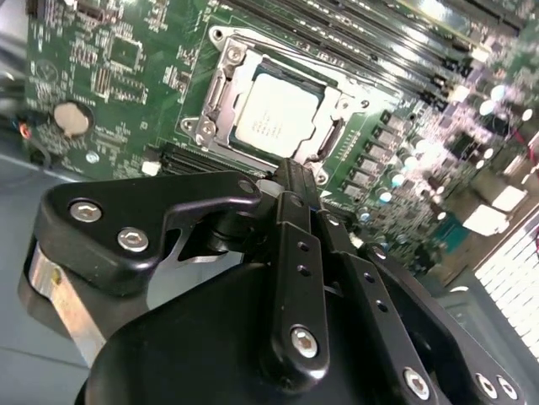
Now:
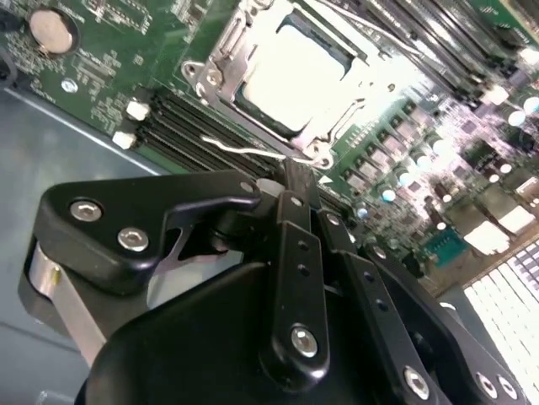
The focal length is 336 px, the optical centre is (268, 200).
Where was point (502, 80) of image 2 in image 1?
[462, 79]
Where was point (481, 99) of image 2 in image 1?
[446, 99]
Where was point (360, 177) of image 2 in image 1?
[355, 186]
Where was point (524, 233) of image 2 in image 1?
[519, 210]
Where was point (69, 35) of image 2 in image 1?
[85, 117]
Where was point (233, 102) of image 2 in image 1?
[229, 144]
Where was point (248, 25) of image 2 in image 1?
[228, 79]
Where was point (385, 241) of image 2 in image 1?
[393, 238]
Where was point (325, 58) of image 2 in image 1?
[299, 92]
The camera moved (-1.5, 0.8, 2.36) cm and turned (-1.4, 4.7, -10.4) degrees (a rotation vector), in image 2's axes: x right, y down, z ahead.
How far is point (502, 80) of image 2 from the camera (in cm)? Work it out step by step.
Match in image 1: (462, 79)
Lens distortion: small
Corrected for the turn = (462, 79) rotated by (1.4, -4.7, 10.4) degrees = (447, 109)
Parallax in x = 447 - 502 = -55 px
Pixels from centre = 447 - 268 = 179 px
Depth = (focal length × move right - pixels from centre × move ahead) / parallax = (336 × (-1.5) - 179 × 2.36) / (-55) = (-504 - 422.44) / (-55) = -926.44 / (-55) = 16.8 cm
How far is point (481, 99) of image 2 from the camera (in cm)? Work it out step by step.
Match in image 1: (446, 99)
Lens distortion: small
Corrected for the turn = (446, 99) rotated by (1.4, -4.7, 10.4) degrees = (428, 125)
Parallax in x = 428 - 481 = -53 px
Pixels from centre = 428 - 268 = 160 px
Depth = (focal length × move right - pixels from centre × move ahead) / parallax = (336 × (-1.5) - 160 × 2.36) / (-53) = (-504 - 377.6) / (-53) = -881.6 / (-53) = 16.6 cm
